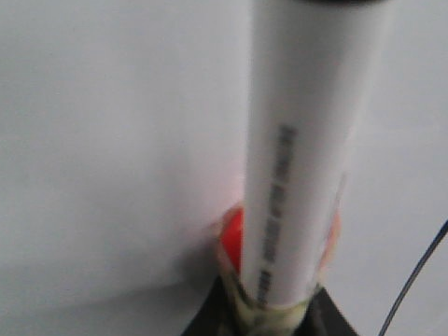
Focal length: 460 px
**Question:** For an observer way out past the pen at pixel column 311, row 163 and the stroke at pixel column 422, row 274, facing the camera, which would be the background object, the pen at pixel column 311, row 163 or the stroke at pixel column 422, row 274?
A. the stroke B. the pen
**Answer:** B

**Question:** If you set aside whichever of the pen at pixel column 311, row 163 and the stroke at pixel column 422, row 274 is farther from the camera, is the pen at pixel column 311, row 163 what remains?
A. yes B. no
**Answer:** A

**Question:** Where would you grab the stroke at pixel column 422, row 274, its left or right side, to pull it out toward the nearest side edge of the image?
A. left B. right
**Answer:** B

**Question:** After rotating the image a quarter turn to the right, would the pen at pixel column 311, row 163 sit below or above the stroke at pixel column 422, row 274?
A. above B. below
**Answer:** A

